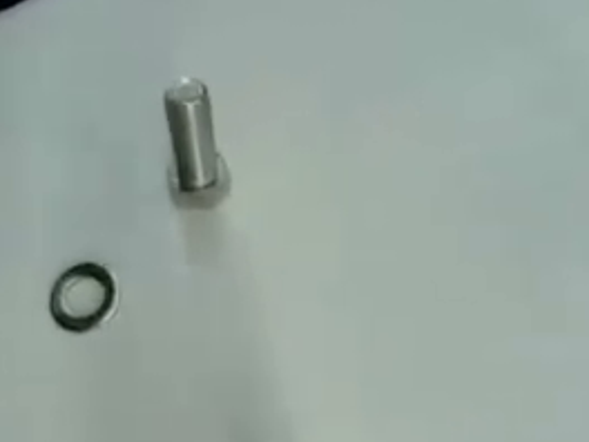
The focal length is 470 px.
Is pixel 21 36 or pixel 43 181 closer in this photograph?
pixel 43 181

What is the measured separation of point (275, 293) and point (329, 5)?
25.7cm

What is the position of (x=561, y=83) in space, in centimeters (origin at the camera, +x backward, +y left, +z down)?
(-34.6, -22.1, -13.0)

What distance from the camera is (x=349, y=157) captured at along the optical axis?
26.5 centimetres

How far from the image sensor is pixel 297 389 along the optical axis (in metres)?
0.191

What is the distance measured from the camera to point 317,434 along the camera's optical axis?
181mm

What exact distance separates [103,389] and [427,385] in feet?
0.473

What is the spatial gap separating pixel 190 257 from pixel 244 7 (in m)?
0.225

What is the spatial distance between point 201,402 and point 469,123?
0.775 feet

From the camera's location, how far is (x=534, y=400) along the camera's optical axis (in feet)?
0.649

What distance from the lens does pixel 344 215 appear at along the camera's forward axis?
0.795 feet

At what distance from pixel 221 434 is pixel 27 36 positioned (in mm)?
342

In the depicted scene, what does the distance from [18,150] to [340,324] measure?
0.706 feet

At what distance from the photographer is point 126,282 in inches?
8.34

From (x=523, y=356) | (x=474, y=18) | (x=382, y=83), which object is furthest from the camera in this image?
(x=474, y=18)

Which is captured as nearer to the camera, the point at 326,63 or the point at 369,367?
the point at 369,367

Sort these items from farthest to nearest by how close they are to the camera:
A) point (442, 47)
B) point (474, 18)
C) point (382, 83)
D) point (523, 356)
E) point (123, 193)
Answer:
point (474, 18) → point (442, 47) → point (382, 83) → point (123, 193) → point (523, 356)

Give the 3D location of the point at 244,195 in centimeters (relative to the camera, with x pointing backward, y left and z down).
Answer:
(-24.4, 2.5, -1.4)

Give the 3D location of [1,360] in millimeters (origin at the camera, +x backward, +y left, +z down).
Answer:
(-185, 138, 58)

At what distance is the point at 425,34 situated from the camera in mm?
349

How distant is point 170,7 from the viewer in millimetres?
343

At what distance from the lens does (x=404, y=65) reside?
0.320 m

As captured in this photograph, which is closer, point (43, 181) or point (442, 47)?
point (43, 181)
